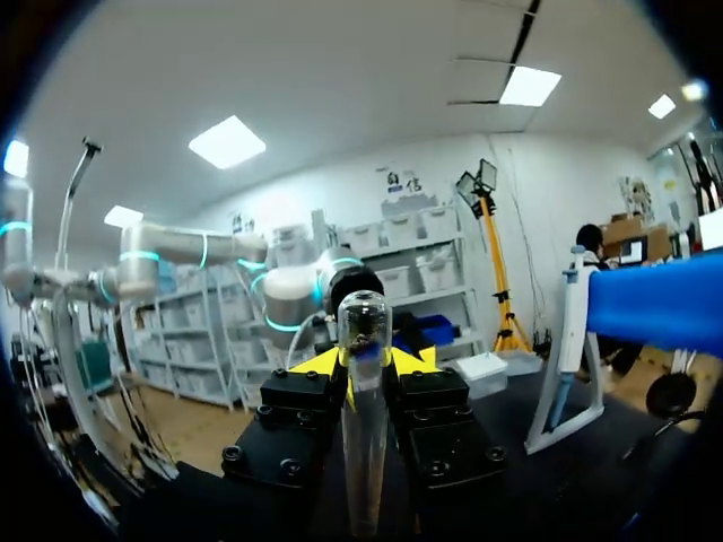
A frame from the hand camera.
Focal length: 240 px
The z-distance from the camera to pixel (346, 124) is 205 centimeters.
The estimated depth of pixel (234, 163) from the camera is 220 centimeters.
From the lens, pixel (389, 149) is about 249 centimeters away.
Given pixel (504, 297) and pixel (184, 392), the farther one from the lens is pixel (184, 392).
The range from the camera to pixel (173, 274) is 261 centimeters.
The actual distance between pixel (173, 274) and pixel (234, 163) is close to 188 centimeters.
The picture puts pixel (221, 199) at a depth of 281 centimeters.
